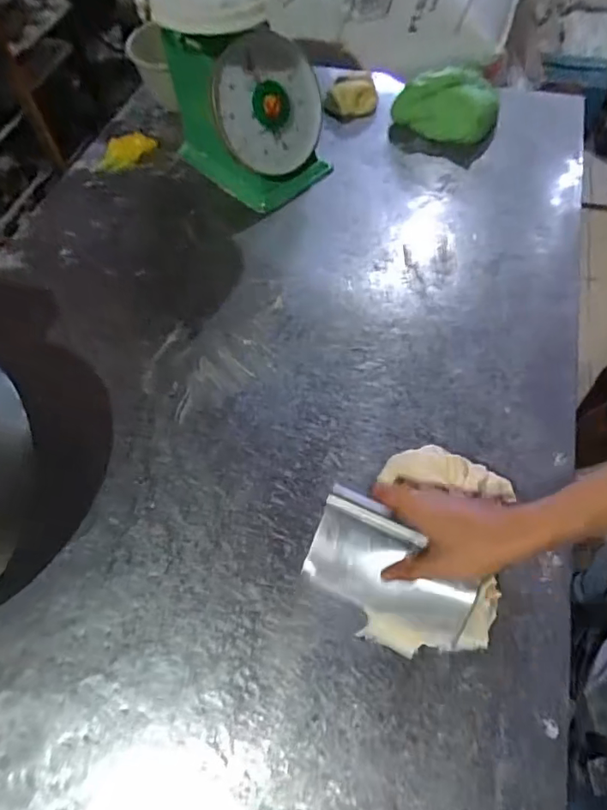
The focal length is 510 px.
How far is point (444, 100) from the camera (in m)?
0.878
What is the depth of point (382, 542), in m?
0.451
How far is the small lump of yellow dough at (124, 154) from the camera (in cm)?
88.4
